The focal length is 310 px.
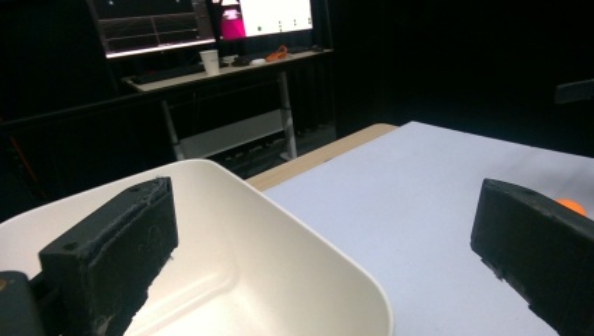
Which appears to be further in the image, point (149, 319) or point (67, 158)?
point (67, 158)

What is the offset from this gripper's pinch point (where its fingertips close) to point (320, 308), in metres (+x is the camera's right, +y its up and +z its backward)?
(0.007, -0.092, -0.100)

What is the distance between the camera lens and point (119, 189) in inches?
11.11

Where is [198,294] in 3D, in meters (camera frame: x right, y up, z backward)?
(-0.109, -0.140, -0.334)

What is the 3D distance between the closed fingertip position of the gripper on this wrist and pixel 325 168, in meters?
0.468

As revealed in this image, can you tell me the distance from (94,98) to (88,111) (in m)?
0.341

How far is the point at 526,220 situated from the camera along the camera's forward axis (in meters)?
0.070

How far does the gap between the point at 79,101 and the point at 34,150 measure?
14.98 inches

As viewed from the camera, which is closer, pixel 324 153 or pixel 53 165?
pixel 324 153

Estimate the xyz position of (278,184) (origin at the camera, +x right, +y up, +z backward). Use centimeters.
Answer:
(-3.7, -3.1, -58.9)

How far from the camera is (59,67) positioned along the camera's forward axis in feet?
3.751

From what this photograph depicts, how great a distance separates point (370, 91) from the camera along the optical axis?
1.540 metres

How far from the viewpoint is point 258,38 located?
1717mm

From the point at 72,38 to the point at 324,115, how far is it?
1.978m

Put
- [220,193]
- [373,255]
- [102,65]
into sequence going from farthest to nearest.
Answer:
[102,65]
[373,255]
[220,193]

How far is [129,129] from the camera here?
4.397ft

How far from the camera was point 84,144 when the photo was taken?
1301 mm

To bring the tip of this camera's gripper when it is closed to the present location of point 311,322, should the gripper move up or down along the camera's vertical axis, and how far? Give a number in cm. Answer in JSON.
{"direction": "down", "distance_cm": 11.2}

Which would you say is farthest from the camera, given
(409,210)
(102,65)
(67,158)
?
(67,158)

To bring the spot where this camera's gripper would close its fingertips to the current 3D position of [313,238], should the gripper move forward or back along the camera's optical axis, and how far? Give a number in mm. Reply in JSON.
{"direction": "forward", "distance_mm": 71}

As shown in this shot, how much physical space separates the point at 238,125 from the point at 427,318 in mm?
1801

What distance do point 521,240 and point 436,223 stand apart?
36.2cm

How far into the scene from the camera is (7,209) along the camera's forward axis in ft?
4.189

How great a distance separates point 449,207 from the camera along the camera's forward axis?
1.413 ft

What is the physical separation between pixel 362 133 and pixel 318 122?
2034mm

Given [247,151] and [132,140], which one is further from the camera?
[247,151]

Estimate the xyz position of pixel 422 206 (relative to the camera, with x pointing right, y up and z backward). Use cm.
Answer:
(18.2, -5.6, -44.0)
